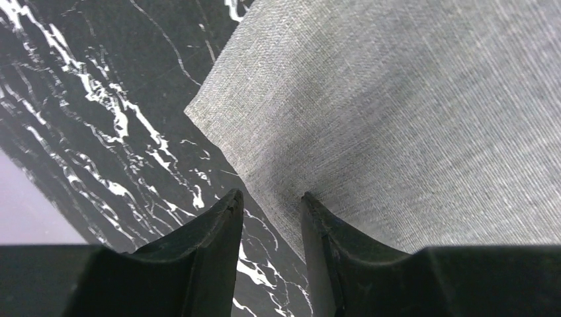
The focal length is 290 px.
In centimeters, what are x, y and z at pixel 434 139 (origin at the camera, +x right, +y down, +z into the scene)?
(5.9, -0.8, 10.5)

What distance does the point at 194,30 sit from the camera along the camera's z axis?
0.442 ft

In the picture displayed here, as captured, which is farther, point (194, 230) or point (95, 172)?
point (95, 172)

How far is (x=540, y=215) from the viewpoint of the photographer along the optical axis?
10.1 cm

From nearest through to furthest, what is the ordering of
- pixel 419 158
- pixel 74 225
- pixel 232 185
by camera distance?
pixel 419 158 < pixel 232 185 < pixel 74 225

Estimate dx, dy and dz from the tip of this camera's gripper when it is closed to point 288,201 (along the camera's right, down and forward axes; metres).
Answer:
(0.010, 0.004, 0.005)

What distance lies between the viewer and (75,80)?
0.204m

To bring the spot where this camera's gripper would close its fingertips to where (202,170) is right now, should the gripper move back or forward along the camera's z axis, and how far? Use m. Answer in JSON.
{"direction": "forward", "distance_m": 0.033}

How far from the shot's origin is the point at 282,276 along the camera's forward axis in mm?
195

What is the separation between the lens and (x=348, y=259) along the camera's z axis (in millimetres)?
62

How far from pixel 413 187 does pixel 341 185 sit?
0.031 m

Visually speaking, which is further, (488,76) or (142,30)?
(142,30)

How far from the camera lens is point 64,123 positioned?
0.243 m

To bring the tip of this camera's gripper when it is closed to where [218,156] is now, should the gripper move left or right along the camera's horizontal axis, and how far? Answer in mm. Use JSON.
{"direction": "left", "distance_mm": 31}

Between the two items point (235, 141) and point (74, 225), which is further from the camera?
point (74, 225)

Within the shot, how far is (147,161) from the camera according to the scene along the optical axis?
0.685 ft

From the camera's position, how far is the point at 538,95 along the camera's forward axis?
3.36 inches

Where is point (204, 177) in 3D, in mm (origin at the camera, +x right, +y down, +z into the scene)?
(-45, 10, 185)

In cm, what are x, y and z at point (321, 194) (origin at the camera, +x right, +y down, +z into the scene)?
(2.3, 1.7, 14.2)

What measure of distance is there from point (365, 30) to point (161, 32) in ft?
0.335

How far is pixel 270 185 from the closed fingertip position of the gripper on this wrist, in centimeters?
0.8

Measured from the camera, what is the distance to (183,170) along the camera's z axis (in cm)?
19.2

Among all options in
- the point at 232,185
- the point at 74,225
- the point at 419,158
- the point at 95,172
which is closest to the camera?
the point at 419,158

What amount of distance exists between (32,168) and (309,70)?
37.6cm

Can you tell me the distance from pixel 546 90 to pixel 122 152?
242 mm

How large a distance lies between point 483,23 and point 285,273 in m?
0.169

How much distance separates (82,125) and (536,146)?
0.918ft
